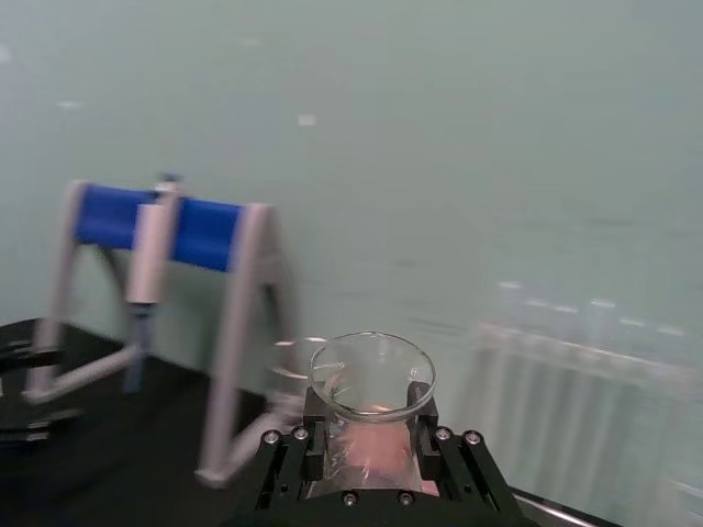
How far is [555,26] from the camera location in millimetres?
357

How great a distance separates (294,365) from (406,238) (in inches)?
7.48

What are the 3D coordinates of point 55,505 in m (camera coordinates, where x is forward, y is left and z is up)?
(0.390, 0.267, -0.220)

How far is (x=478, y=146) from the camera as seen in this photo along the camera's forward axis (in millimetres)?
404

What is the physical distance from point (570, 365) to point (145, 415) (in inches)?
18.97

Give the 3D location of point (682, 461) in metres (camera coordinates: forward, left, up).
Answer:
(0.377, -0.293, -0.174)

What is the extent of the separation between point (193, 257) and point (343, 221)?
164 mm

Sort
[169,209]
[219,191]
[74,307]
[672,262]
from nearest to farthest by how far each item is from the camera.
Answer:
[672,262]
[169,209]
[219,191]
[74,307]

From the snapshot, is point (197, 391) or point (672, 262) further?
point (197, 391)

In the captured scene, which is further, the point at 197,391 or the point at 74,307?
the point at 74,307

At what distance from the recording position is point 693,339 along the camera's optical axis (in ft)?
1.162

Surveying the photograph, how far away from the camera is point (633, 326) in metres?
0.371

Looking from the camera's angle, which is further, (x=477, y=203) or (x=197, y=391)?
(x=197, y=391)

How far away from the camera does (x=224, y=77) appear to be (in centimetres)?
52.1

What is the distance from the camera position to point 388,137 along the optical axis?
442 millimetres

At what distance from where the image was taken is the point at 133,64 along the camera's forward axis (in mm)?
584

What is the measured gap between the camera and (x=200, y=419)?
20.70 inches

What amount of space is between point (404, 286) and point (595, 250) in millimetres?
184

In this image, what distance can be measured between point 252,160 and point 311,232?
0.117 meters

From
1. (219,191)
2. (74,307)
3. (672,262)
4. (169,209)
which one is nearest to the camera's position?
(672,262)

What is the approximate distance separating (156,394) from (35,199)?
1.464 ft

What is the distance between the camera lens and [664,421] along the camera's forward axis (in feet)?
1.240

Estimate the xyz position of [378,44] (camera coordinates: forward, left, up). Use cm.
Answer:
(42.8, -2.9, 21.8)
